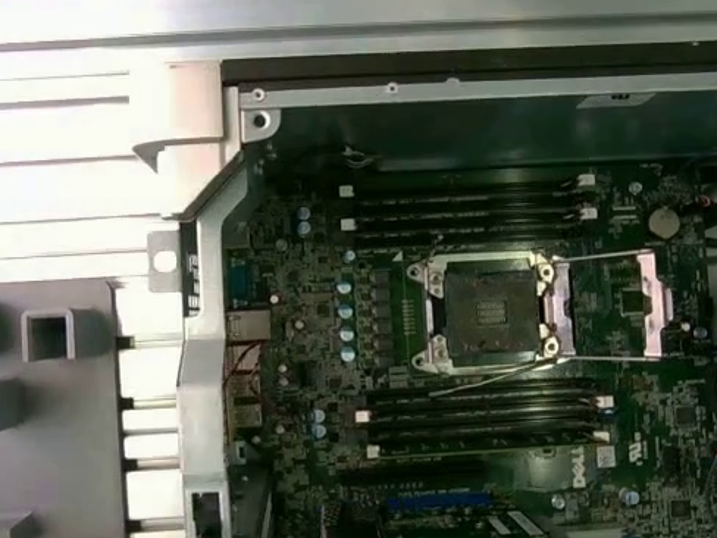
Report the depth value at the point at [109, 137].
Roughly 37.3 centimeters.
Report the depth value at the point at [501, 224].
Roughly 37.2 centimeters.
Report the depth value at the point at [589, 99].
Roughly 26.1 centimeters.
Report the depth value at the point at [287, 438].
Roughly 35.0 centimeters.
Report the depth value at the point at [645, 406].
Roughly 37.4 centimeters.
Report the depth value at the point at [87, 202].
Roughly 36.8 centimeters.
